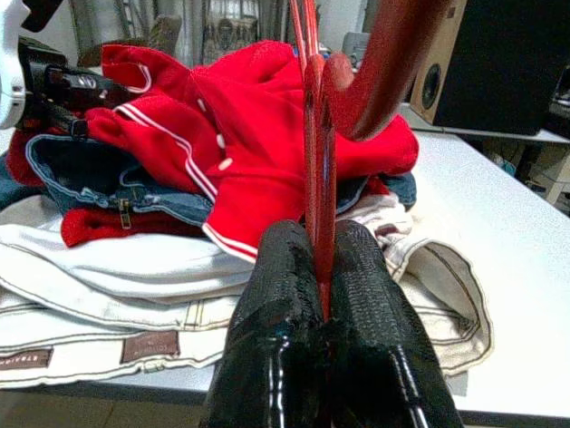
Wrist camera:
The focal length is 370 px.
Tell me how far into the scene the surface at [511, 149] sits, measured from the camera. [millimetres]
Roughly 1014 millimetres.

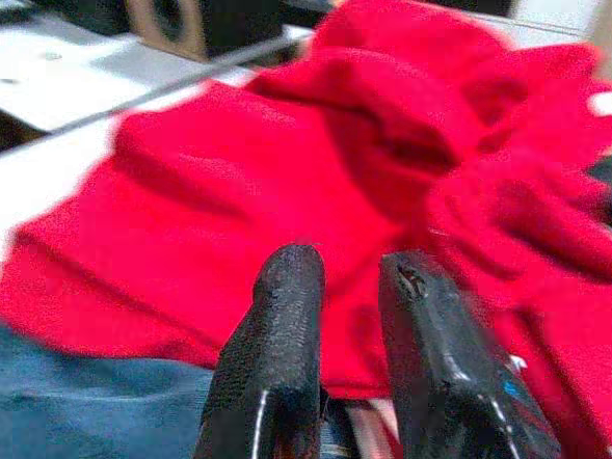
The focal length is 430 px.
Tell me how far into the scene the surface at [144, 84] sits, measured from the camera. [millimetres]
Roughly 768 millimetres.

